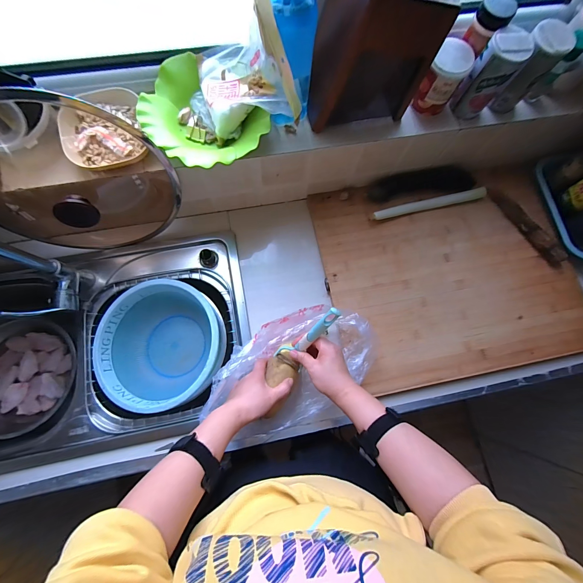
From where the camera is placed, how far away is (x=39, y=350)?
694mm

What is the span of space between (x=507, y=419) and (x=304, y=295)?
0.883 metres

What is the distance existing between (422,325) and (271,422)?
1.196 ft

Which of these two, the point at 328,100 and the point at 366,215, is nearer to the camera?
the point at 328,100

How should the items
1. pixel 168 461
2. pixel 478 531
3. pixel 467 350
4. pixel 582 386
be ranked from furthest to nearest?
1. pixel 582 386
2. pixel 467 350
3. pixel 168 461
4. pixel 478 531

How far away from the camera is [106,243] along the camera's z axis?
0.634 meters

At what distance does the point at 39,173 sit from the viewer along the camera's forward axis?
1.694ft

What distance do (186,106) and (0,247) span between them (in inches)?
14.67

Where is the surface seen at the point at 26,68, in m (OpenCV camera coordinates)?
(-0.422, -0.354, 0.459)

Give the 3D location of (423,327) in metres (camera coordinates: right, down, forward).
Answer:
(0.277, 0.075, 0.605)

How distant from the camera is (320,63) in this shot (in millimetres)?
465

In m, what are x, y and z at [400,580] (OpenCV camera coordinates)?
(0.075, 0.199, 0.199)

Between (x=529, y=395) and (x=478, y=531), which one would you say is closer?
(x=478, y=531)

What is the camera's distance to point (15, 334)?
0.690 meters

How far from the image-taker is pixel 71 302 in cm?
54.5

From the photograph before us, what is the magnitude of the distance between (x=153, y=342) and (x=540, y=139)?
0.963m

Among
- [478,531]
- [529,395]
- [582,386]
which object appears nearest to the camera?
[478,531]

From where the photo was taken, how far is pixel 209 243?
65.9 centimetres

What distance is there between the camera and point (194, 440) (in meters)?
0.375

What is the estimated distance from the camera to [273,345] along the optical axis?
47.0 centimetres

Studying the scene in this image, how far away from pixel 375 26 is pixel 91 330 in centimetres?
70.9

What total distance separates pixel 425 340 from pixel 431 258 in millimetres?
185

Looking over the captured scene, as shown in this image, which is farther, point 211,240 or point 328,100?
point 211,240
